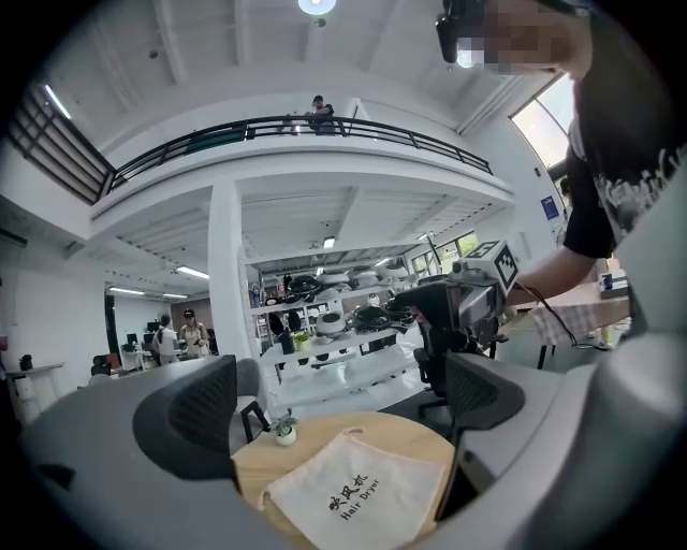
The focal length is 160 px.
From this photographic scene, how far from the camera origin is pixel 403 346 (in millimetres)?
1970

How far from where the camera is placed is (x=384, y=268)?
1.704 m

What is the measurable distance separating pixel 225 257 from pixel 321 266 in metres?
1.112

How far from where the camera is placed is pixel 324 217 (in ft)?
9.044

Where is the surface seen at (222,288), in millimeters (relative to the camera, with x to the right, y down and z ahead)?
(-945, 86, 1063)

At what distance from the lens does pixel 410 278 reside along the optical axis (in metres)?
1.583

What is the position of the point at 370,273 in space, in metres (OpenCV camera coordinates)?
(0.240, -0.037, 1.597)

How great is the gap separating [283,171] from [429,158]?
1.855m

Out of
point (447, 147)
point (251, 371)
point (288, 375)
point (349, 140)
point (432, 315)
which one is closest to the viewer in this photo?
point (432, 315)

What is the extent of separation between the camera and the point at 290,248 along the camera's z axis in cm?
362.1

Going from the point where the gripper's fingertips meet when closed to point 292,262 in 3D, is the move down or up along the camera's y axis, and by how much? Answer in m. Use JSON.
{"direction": "up", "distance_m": 0.204}

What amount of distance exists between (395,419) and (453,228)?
18.165 feet

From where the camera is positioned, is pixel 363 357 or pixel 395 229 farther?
pixel 395 229

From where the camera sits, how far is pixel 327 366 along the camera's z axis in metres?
1.861

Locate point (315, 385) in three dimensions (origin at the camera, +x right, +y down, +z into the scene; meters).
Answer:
(-0.315, 1.077, 1.429)

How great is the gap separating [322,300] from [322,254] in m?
0.434

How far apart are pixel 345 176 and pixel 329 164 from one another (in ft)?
0.686

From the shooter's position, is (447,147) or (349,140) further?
(447,147)

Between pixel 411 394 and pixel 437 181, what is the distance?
265.3cm

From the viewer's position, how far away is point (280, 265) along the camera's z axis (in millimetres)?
1657

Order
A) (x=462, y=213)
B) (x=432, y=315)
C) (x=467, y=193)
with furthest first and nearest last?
(x=462, y=213)
(x=467, y=193)
(x=432, y=315)

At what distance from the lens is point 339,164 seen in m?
1.485

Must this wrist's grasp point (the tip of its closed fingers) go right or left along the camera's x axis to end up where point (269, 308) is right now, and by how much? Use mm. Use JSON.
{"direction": "left", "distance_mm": 627}

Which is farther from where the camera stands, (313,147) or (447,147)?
(447,147)

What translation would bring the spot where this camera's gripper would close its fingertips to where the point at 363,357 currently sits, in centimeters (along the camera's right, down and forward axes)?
(20.4, 96.8, 183.0)

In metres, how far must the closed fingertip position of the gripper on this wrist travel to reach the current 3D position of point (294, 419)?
0.483

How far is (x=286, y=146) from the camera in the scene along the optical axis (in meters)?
1.285
